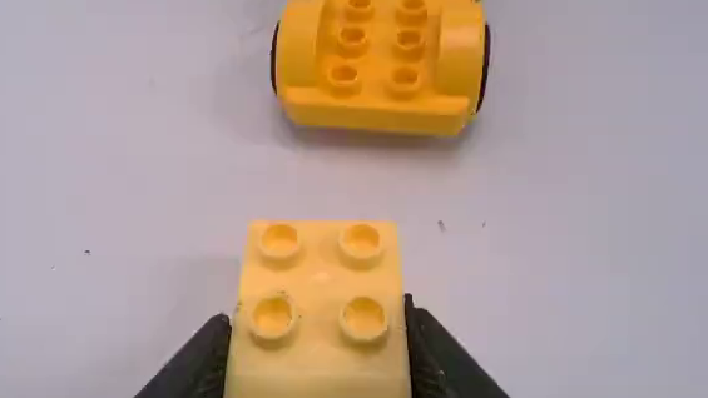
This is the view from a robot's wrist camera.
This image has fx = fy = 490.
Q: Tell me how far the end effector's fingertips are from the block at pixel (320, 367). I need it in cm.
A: 1.1 cm
